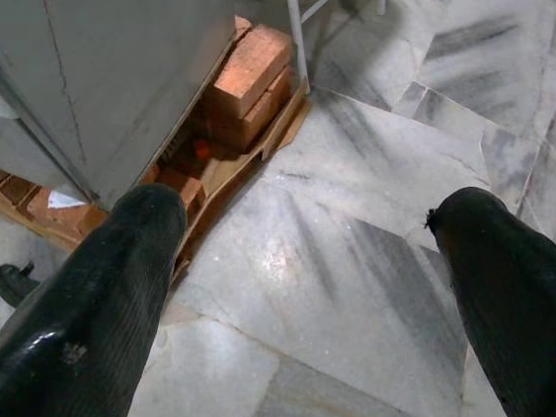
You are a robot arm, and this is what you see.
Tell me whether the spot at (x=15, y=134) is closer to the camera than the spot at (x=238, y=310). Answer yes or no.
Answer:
yes
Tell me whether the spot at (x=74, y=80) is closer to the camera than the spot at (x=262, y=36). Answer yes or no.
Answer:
yes
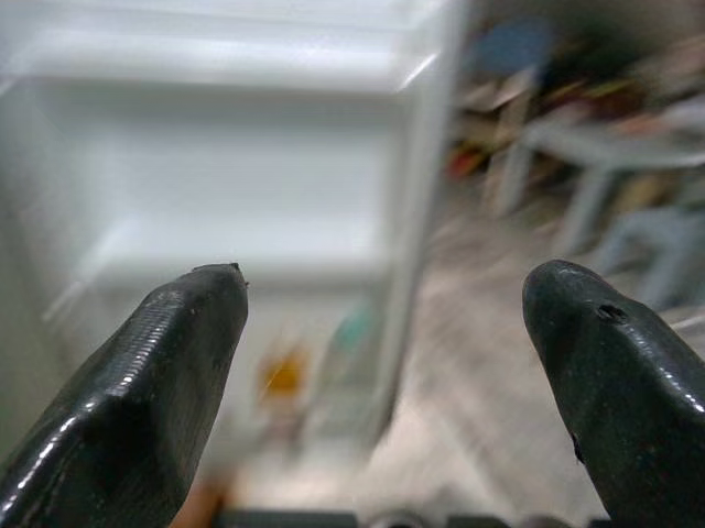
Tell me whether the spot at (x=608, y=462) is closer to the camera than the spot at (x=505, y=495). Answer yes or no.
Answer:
yes
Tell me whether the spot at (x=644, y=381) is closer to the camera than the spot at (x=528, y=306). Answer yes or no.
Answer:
yes
